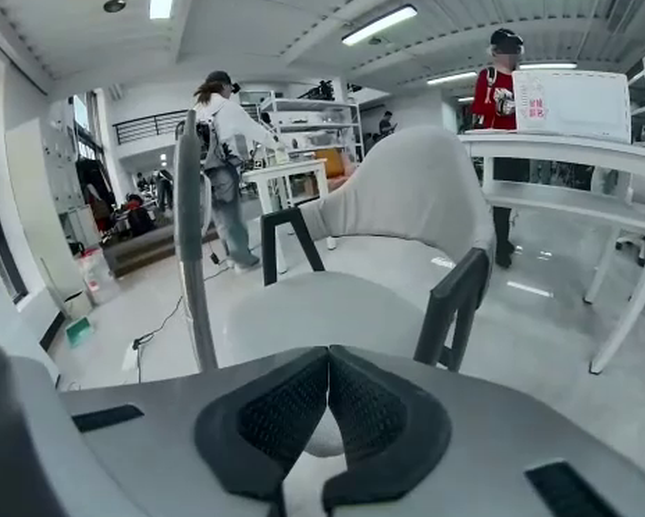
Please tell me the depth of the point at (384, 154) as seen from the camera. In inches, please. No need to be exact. approximately 19 inches
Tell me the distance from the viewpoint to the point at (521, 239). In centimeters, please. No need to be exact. approximately 137 centimeters
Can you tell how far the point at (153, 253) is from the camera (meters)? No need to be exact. approximately 2.28 meters
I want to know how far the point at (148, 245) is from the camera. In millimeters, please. approximately 2329 millimeters
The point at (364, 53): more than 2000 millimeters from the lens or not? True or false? true
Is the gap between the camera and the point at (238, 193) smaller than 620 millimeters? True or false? false
